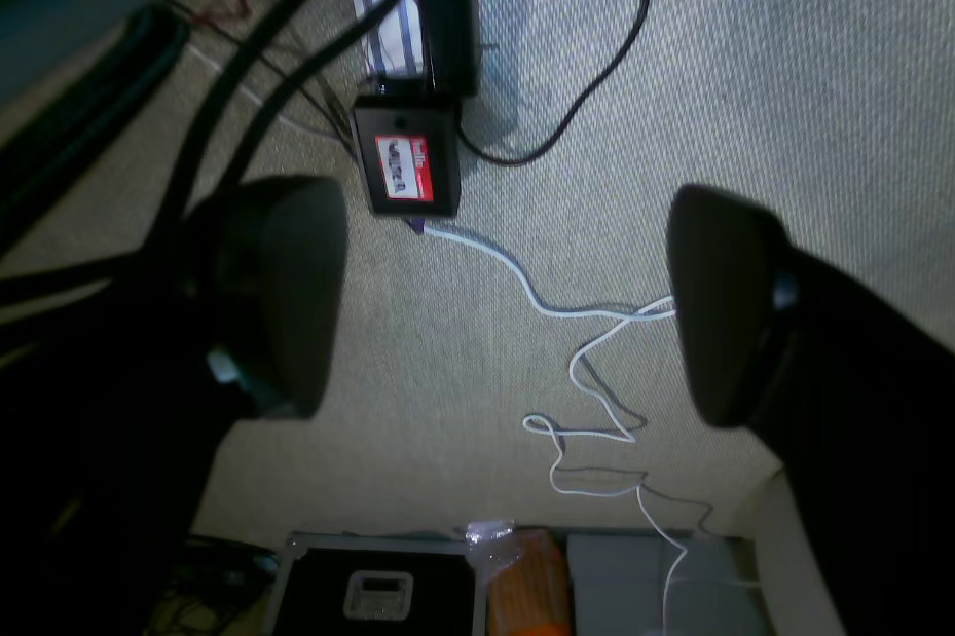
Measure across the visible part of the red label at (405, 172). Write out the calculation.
Real span ≈ 6.3 cm
Endpoints: (400, 135), (409, 200)
Span in pixels = √((409 - 400)² + (200 - 135)²) = 66 px
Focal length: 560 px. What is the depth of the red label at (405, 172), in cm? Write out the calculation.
Depth = focal length × real span / span in pixels = 560 × 6.3 / 66 = 53.5 cm
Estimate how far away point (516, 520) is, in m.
1.07
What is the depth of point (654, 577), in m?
1.09
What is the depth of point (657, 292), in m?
0.66
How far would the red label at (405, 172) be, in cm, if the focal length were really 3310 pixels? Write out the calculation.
Depth = focal length × real span / span in pixels = 3310 × 6.3 / 66 = 316.0 cm
